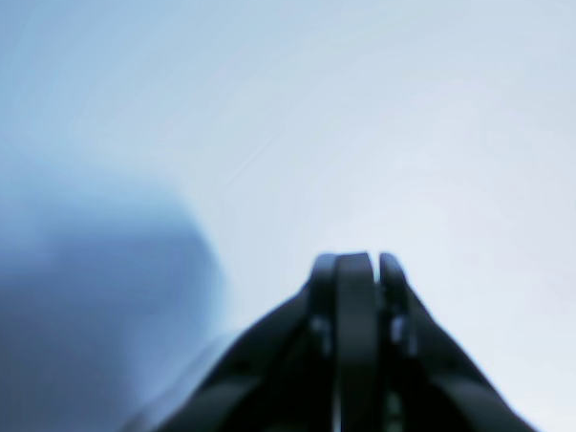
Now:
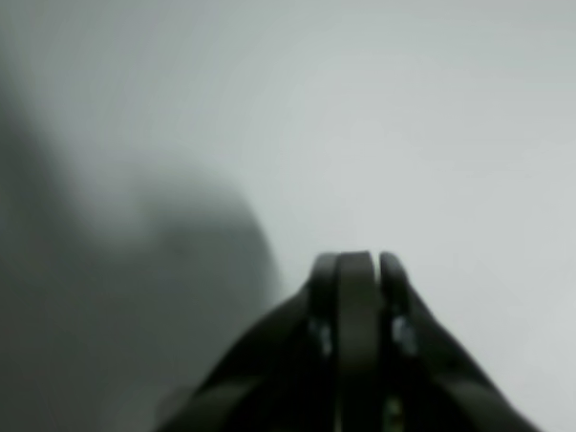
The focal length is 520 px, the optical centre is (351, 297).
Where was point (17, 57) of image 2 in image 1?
out of view
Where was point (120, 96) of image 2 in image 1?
out of view
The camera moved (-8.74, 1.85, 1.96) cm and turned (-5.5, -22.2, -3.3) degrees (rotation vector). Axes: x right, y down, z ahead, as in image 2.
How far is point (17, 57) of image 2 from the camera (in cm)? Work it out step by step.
In image 1: out of view, so can't triangulate
Estimated depth ~ 20.4 cm
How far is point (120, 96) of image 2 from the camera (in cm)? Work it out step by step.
In image 1: out of view, so can't triangulate
Estimated depth ~ 20.4 cm
